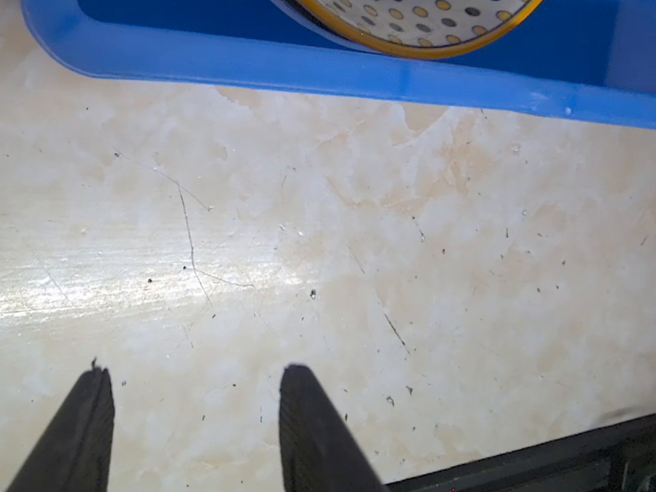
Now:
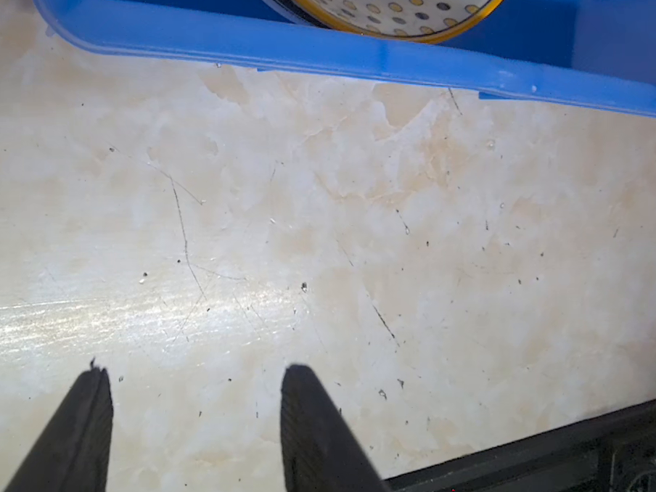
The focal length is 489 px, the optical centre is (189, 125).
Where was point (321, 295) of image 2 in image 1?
[330, 303]
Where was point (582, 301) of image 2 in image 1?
[603, 310]
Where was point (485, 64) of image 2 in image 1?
[516, 86]
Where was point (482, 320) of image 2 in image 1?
[497, 328]
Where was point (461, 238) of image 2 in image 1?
[479, 245]
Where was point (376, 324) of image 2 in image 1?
[386, 332]
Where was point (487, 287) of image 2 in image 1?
[504, 295]
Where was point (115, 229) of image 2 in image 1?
[120, 235]
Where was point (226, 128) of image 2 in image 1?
[237, 133]
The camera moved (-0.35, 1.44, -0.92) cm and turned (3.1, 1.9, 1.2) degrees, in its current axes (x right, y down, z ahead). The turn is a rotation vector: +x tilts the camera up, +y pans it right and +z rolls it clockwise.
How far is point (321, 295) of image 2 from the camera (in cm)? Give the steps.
Match in image 1: (330, 303)
Lens distortion: small, but non-square pixels can throw off triangulation
Estimated depth ≈ 27.4 cm
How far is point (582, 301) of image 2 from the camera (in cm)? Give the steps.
Match in image 1: (603, 310)
Lens distortion: small, but non-square pixels can throw off triangulation
Estimated depth ≈ 35.7 cm
